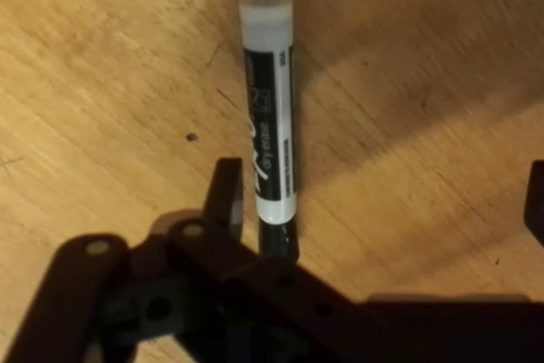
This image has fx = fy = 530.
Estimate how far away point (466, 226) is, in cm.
23.5
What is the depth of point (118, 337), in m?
0.11
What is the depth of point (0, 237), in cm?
25.1
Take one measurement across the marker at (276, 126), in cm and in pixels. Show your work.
Real size ≈ 1.6 cm
Endpoints: (250, 127), (293, 126)
Apparent size = √((293 − 250)² + (127 − 126)²) = 43 px
